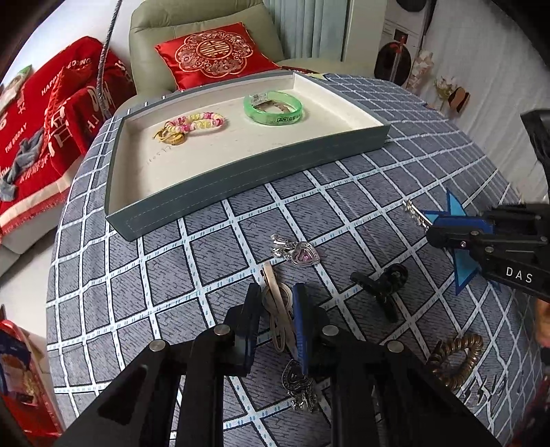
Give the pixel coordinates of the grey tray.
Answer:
[248,171]

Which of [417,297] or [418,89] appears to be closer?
[417,297]

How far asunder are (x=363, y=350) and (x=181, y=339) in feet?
0.344

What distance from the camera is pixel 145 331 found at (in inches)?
4.37

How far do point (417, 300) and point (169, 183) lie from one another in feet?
0.758

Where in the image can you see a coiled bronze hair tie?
(453, 358)

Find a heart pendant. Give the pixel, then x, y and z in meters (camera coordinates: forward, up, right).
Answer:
[303, 254], at (0.140, -0.013, 0.017)

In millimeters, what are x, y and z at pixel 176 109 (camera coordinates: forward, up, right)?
(248, 186, -149)

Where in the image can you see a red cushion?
(213, 51)

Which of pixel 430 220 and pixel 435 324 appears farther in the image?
pixel 430 220

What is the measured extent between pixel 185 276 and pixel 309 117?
239 mm

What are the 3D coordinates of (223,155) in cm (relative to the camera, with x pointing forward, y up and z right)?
(19.6, 7.9, -5.3)

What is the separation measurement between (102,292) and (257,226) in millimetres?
140

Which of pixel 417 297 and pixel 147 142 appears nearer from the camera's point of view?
pixel 417 297

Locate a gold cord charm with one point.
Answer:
[170,136]

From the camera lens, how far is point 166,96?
31.2 cm

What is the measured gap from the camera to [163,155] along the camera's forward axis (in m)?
0.198

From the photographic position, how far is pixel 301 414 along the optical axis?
89 mm

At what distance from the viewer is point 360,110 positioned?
222mm

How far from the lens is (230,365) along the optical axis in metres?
0.063

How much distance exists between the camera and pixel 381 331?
0.379 feet

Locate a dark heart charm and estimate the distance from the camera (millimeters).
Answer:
(297, 378), 101 millimeters

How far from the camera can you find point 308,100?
28.2 centimetres
